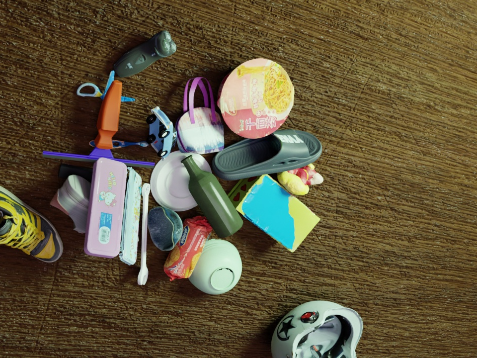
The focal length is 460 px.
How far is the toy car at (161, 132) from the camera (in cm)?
99.1
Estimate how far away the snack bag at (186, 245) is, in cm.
113.1
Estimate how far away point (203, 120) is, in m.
1.004
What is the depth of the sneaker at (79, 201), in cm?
103.1
